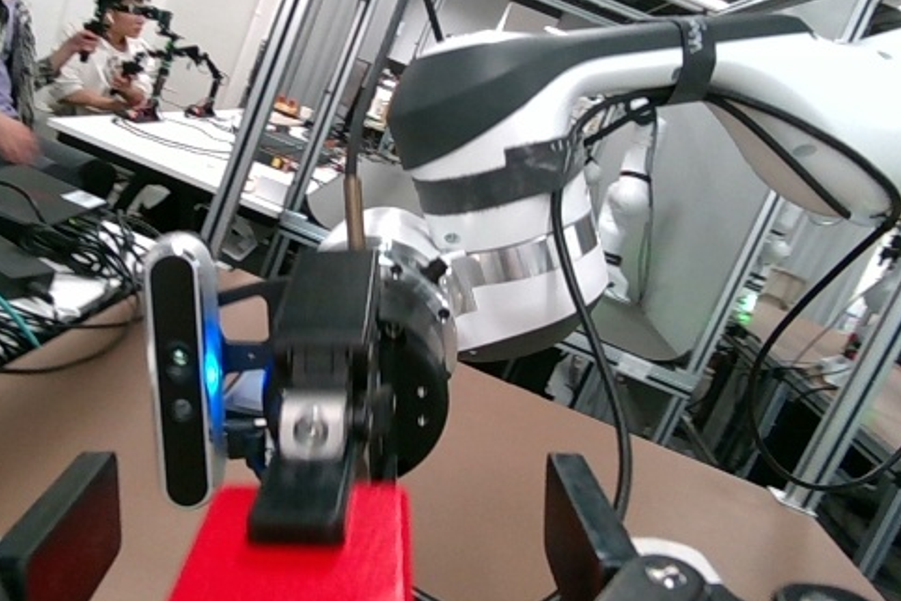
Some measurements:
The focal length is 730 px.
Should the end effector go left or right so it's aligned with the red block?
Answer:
Left.
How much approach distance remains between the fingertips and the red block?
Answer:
1.2 cm.
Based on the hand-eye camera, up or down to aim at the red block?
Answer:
Down.
